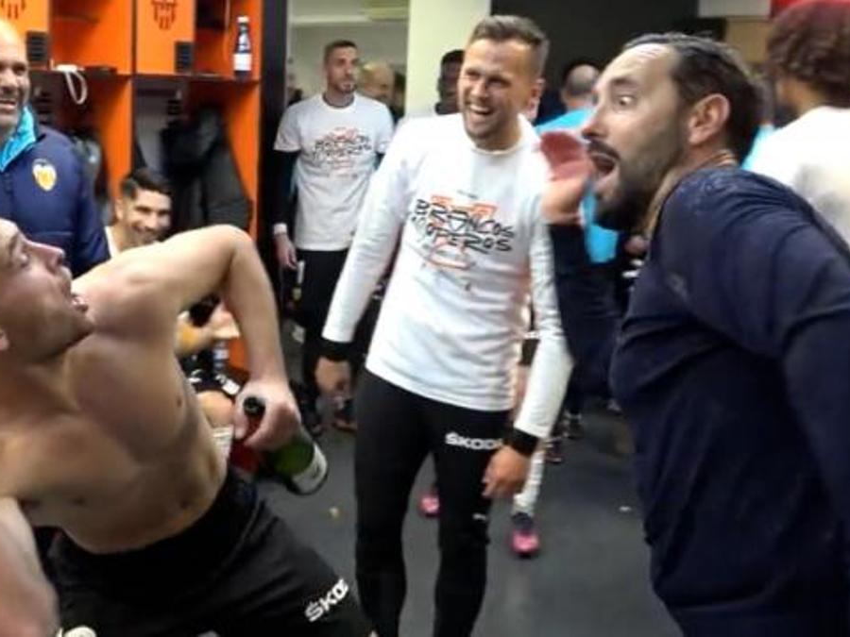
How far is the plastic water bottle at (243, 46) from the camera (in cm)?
534.8
